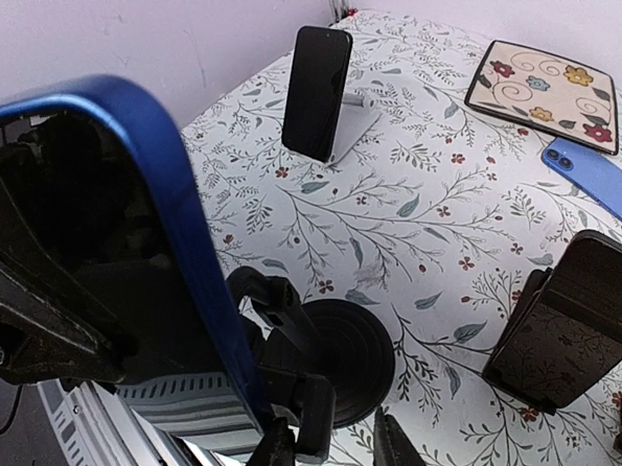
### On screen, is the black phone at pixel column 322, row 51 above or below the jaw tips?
Above

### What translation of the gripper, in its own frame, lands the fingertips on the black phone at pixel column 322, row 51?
0.005 meters to the left, then 0.132 meters up, then 0.327 meters forward

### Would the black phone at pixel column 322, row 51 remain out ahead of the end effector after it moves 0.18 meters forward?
Yep

